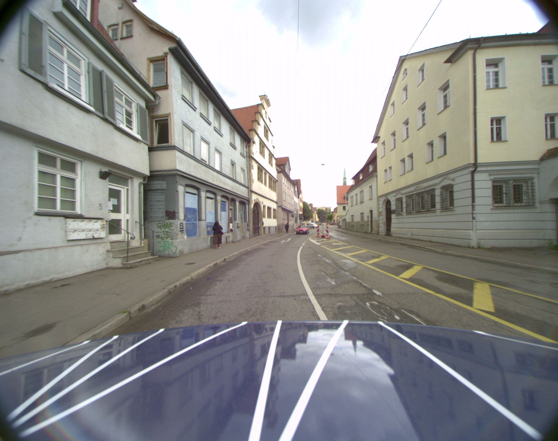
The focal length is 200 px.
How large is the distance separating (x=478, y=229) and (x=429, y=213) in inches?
140

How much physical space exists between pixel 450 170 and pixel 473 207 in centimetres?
274

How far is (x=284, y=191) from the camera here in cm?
3340

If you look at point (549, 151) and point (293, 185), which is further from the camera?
point (293, 185)

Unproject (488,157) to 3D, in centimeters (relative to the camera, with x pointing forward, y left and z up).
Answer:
(1033, -1098, 341)

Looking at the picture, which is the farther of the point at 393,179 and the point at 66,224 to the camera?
the point at 393,179

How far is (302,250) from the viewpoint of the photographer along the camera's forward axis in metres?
12.3

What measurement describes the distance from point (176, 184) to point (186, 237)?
2.62 meters

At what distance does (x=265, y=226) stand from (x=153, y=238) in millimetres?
15451

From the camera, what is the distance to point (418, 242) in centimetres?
1472

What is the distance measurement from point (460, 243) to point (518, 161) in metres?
4.92

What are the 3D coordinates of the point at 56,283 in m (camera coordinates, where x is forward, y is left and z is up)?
(5.08, 5.80, -1.57)

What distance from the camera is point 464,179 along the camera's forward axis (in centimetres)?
1105

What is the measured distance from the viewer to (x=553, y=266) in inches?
280

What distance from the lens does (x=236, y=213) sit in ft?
51.4

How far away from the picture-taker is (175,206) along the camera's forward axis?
28.8 feet

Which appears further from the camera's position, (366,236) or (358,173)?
(358,173)

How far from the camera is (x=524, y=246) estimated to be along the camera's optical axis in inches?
401

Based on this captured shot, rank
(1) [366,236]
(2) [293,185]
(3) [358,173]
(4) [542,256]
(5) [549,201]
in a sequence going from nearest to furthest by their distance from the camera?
(4) [542,256] → (5) [549,201] → (1) [366,236] → (3) [358,173] → (2) [293,185]

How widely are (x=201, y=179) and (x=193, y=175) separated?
27.1 inches

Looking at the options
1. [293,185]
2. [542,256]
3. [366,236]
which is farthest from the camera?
[293,185]

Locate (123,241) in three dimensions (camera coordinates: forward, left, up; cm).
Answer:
(757, 604, -72)

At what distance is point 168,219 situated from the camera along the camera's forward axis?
8.83 m
